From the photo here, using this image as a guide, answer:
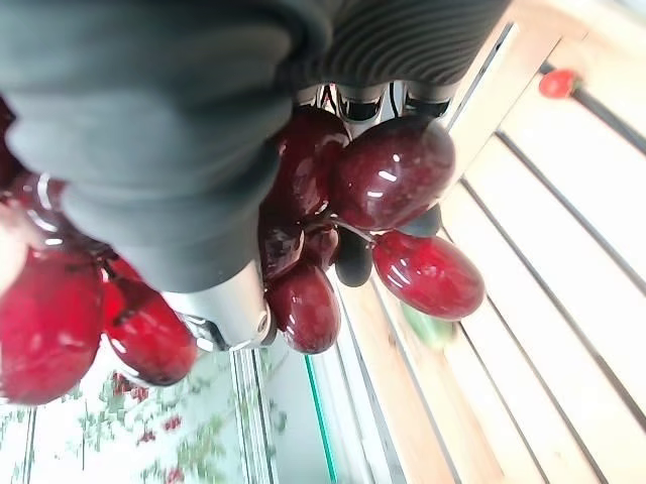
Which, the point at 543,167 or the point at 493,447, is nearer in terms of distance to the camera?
the point at 543,167

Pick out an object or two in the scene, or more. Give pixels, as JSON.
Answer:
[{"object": "grapes", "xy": [389, 171]}, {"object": "small red fruit", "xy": [558, 83]}]

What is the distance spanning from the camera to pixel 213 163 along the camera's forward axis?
0.050 meters

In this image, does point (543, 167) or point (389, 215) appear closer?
point (389, 215)

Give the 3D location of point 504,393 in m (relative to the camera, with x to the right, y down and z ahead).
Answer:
(0.251, 0.174, 0.409)

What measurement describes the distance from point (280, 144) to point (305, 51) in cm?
3.0

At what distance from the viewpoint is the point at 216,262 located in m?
0.064

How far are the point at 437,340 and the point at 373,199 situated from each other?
1.519 ft

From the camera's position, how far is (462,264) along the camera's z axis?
11.2cm

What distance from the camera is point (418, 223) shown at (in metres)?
0.102

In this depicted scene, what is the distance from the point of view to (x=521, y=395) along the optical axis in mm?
385

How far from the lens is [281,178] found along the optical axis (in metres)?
0.088

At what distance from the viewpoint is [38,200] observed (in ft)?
0.228

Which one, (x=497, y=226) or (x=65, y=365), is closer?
(x=65, y=365)

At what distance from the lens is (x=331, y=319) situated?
11.1cm

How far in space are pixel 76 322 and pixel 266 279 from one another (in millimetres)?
53

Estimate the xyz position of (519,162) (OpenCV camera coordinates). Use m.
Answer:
(0.233, -0.105, 0.351)

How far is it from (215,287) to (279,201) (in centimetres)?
3.4
